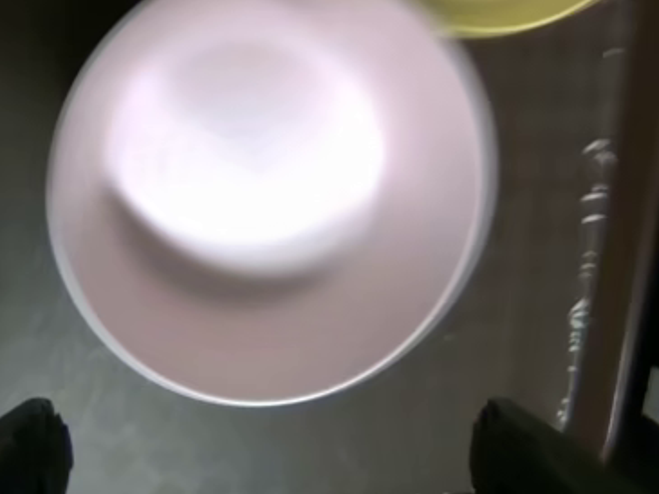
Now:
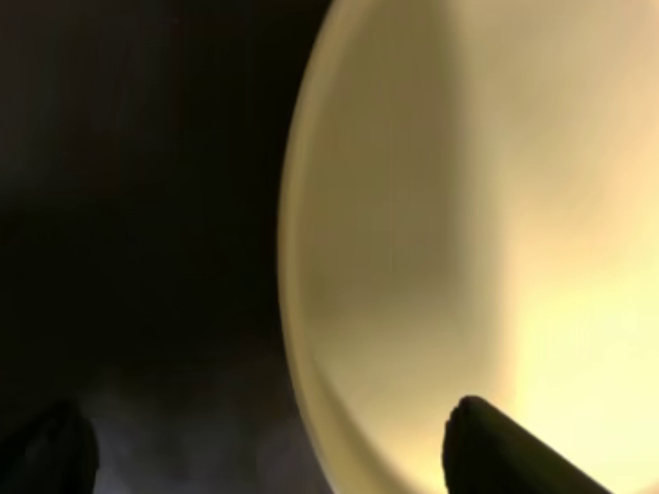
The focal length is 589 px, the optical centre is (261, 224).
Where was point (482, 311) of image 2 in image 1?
out of view
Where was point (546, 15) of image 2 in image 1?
out of view
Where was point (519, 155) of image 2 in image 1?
out of view
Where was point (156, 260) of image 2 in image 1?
out of view
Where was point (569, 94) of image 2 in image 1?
out of view
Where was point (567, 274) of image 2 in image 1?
out of view
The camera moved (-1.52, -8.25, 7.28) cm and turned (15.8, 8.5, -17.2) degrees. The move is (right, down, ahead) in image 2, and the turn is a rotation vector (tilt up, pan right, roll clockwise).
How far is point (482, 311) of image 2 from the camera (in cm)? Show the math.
Same point in image 1: out of view, so can't triangulate
Depth by eye ≈ 13.7 cm
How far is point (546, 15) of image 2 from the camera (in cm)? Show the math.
Same point in image 1: out of view, so can't triangulate
Depth by eye ≈ 14.3 cm
